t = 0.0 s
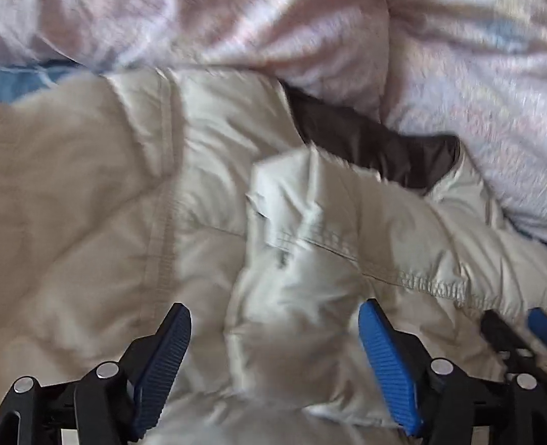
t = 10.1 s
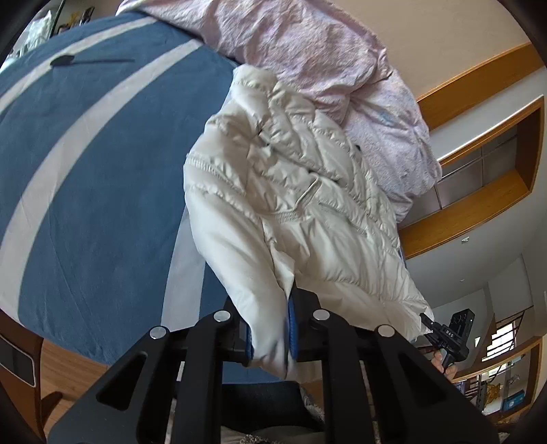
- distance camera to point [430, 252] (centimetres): 149.0
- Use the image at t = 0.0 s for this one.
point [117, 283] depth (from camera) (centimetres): 13.1
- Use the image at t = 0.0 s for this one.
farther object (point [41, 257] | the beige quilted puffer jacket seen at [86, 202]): beige quilted puffer jacket seen at [86, 202]
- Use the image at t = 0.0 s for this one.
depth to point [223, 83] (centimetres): 21.3
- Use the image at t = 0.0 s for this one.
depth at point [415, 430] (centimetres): 6.0
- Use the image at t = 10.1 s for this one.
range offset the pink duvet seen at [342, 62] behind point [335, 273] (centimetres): 19.0
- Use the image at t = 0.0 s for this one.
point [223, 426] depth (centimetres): 10.7
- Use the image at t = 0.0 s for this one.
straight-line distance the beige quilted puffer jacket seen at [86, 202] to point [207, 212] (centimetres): 7.1
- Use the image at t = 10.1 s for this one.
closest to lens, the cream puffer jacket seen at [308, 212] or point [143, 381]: point [143, 381]
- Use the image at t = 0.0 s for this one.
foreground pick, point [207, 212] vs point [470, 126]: point [207, 212]
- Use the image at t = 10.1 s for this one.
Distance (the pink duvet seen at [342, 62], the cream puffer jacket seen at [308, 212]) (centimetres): 44.1
